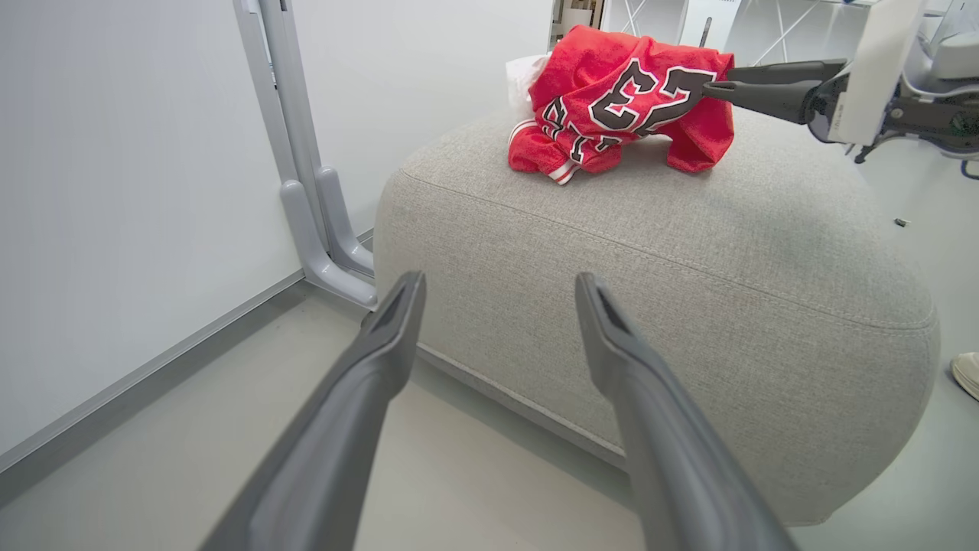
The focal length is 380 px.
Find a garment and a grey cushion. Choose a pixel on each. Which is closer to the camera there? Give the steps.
Garment: pixel (613, 90), depth: about 31.4 cm
Grey cushion: pixel (776, 303), depth: about 26.3 cm
Depths: 26.3 < 31.4
Closer to the camera: grey cushion
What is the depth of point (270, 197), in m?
0.543
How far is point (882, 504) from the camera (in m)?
0.416
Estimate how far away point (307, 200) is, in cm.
58.2
